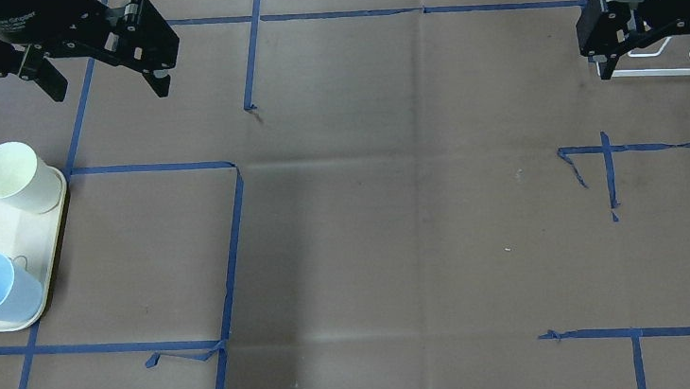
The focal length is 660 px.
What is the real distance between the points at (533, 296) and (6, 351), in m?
0.644
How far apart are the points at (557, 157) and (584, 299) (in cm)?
18.9
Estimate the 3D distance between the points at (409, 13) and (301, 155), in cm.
27.3
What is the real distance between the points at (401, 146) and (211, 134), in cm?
26.4
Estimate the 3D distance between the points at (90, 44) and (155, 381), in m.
0.455
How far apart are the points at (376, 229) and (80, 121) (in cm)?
46.0
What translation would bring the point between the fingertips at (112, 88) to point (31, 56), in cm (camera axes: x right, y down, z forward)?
-2.9, -1.6, -7.2
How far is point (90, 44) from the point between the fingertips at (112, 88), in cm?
8.7
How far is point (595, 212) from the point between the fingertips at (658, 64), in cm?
31.9
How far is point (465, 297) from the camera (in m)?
0.803
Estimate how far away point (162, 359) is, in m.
0.795
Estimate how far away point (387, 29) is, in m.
0.972
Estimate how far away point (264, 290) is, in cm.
82.4
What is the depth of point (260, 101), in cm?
93.5
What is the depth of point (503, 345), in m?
0.777
